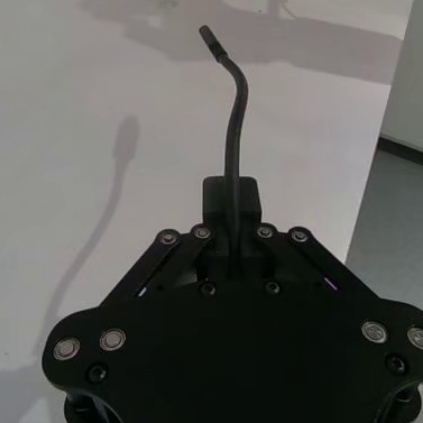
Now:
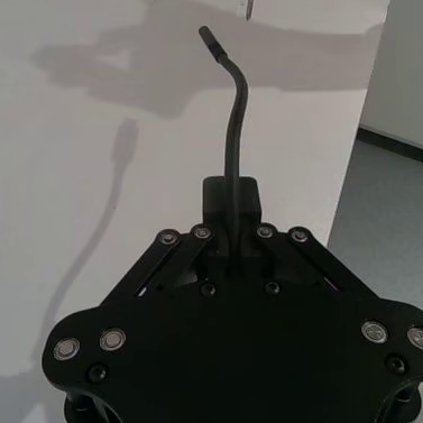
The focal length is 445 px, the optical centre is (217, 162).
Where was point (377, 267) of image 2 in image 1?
[389, 276]
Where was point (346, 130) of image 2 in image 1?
[366, 138]
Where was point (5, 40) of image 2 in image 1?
[23, 44]
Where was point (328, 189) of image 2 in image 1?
[347, 200]
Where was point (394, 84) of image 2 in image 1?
[409, 91]
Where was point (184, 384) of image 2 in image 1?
on the gripper
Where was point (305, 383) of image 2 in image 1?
on the gripper
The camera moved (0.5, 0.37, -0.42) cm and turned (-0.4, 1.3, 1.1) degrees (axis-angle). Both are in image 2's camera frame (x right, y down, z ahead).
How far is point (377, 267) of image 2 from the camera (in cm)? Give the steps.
Same point in image 1: (389, 276)
Lens distortion: small
Corrected for the turn = (389, 276) rotated by (0.4, -1.3, -1.1) degrees = (379, 269)
Shift in x = 379 - 377 = 2 px, too small to triangulate
Depth by eye ≈ 113.4 cm
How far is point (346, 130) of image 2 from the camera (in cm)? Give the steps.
Same point in image 1: (366, 138)
Lens distortion: small
Corrected for the turn = (366, 138) rotated by (0.4, -1.3, -1.1) degrees = (354, 132)
Shift in x = 354 - 346 = 8 px, too small to triangulate
Depth by eye ≈ 33.3 cm
